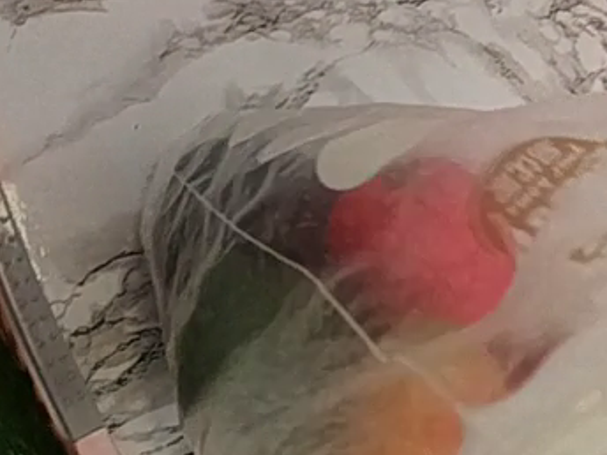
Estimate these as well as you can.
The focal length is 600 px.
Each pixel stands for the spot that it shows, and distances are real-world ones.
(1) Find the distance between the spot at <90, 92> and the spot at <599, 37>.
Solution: 17.6 inches.
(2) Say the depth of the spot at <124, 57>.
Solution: 11.2 inches.
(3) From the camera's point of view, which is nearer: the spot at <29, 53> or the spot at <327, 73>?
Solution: The spot at <29, 53>.
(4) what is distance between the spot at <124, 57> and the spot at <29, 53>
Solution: 1.9 inches.
